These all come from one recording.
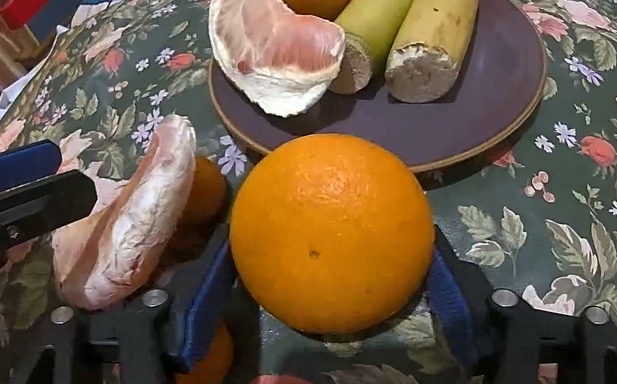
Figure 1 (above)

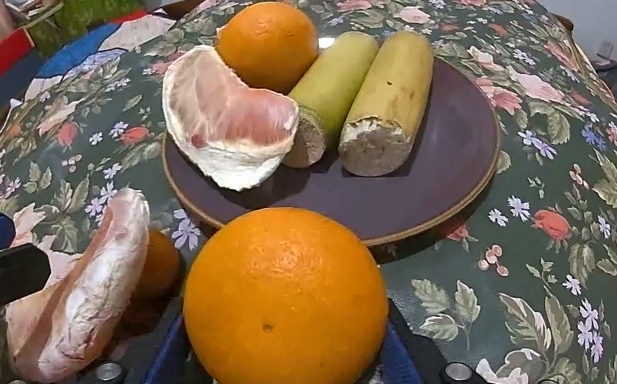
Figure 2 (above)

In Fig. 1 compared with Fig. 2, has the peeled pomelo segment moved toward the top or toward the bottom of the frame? toward the top
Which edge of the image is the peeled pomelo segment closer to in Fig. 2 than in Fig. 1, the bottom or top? bottom
